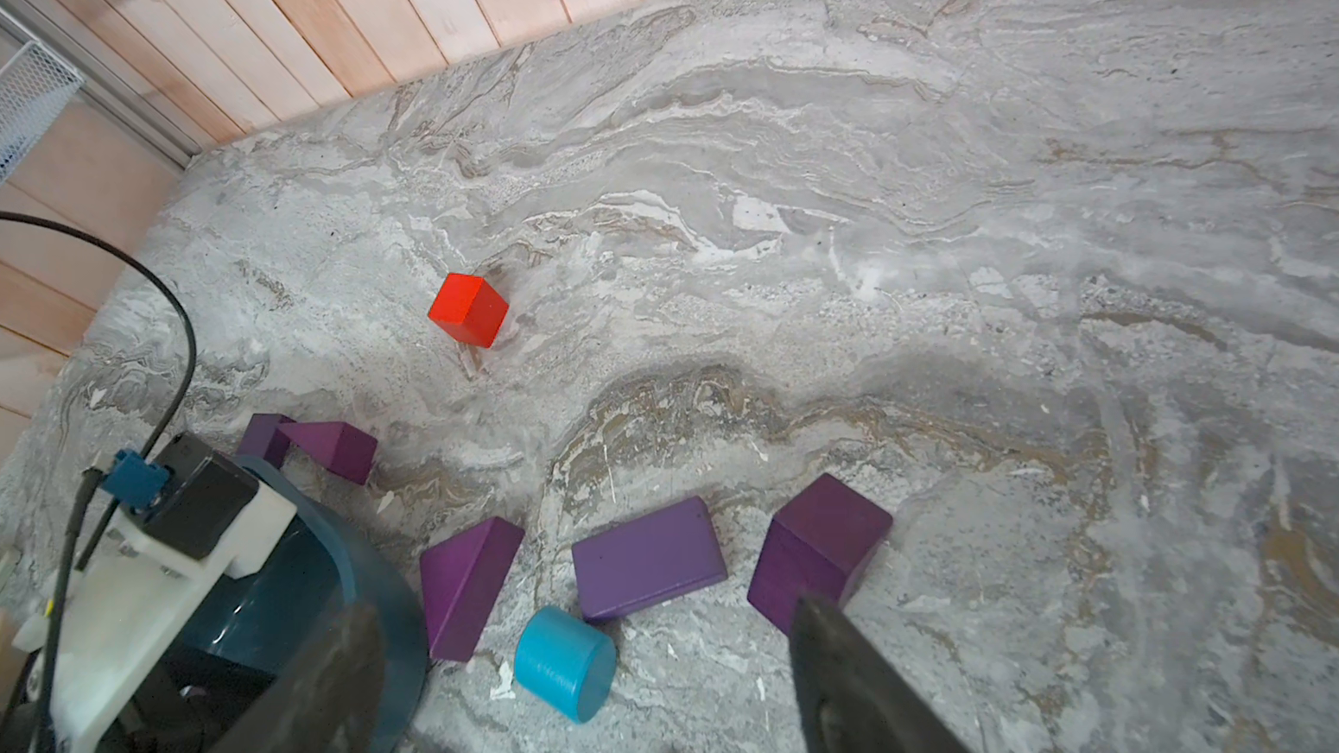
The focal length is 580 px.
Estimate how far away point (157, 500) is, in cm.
20.0
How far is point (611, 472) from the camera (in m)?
0.28
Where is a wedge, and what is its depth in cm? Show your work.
Location: (469, 579)
Edge pixels: (419, 567), (495, 600)
Apparent span = sqrt((495 - 419)^2 + (600 - 567)^2) = 83 px
True span ≈ 3.7 cm
Distance = focal length * true span / apparent span = 580 * 3.7 / 83 = 25.9 cm
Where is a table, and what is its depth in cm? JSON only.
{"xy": [964, 241], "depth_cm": 25.9}
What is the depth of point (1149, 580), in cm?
18.3
